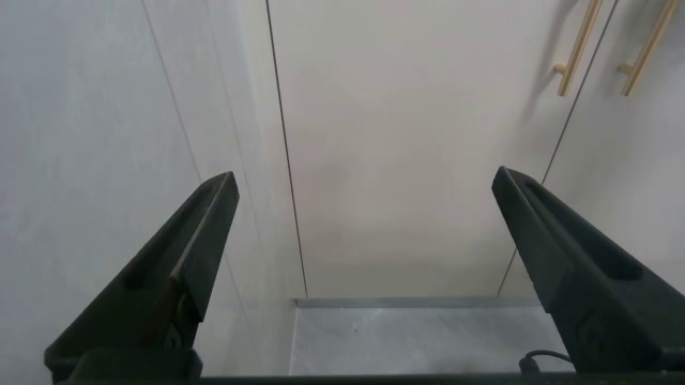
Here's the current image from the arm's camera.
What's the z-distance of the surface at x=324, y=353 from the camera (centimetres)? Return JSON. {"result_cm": 73.2}
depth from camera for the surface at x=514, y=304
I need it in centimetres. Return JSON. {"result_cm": 81.1}
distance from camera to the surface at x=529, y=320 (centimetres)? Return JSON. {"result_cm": 78.5}
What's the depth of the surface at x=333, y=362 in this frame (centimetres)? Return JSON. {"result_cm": 72.1}
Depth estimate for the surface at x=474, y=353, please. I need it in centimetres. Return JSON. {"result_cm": 73.6}
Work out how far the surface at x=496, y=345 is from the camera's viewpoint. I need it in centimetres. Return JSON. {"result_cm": 74.6}
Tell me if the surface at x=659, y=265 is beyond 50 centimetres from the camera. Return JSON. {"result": true}
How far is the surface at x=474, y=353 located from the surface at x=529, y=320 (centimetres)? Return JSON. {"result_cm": 16.0}
